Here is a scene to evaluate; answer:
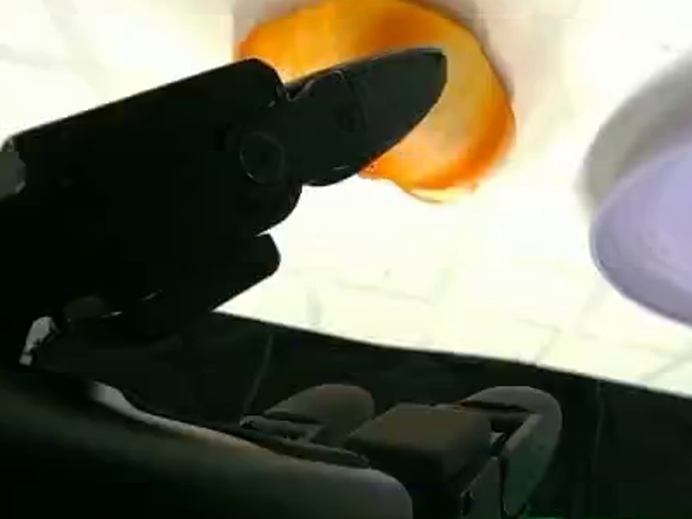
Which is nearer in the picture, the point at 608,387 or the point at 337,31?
the point at 337,31

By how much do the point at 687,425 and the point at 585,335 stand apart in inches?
19.08

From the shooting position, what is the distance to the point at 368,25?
0.217 meters

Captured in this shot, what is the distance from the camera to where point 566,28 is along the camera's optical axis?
0.719 ft

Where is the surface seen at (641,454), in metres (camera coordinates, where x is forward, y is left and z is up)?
(0.815, -0.378, -0.250)

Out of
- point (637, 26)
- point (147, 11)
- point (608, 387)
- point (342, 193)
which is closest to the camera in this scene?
point (637, 26)

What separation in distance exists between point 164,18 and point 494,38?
0.121 metres

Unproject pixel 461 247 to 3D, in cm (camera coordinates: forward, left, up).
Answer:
(37.2, -6.4, 0.6)

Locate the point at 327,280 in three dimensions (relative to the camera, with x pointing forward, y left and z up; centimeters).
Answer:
(46.0, 1.2, -1.5)

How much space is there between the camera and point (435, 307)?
1.511 feet

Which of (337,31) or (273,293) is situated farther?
(273,293)

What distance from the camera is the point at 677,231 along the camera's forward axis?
293mm

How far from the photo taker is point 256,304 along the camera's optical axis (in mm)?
539

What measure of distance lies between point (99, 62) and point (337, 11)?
12.6cm

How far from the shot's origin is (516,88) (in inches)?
9.87

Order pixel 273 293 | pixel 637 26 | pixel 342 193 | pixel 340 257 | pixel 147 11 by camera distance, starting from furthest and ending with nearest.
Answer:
pixel 273 293, pixel 340 257, pixel 342 193, pixel 147 11, pixel 637 26

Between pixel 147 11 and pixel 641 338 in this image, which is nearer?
pixel 147 11

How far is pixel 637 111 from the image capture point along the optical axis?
24.4 centimetres

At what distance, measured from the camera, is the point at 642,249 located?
0.995ft

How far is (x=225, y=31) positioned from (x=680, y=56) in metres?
0.161

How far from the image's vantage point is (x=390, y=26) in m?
0.216

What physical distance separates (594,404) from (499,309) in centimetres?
48.0

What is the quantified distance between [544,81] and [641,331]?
0.238 meters
